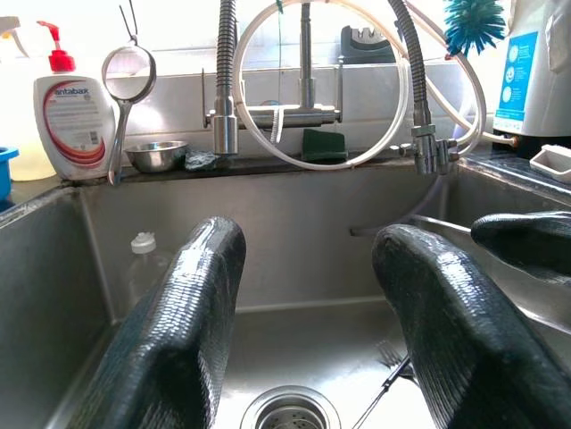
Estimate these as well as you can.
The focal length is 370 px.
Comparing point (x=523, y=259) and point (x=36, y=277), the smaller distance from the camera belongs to point (x=523, y=259).
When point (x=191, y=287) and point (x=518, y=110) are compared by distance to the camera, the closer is point (x=191, y=287).
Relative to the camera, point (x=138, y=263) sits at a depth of 44.1 centimeters.
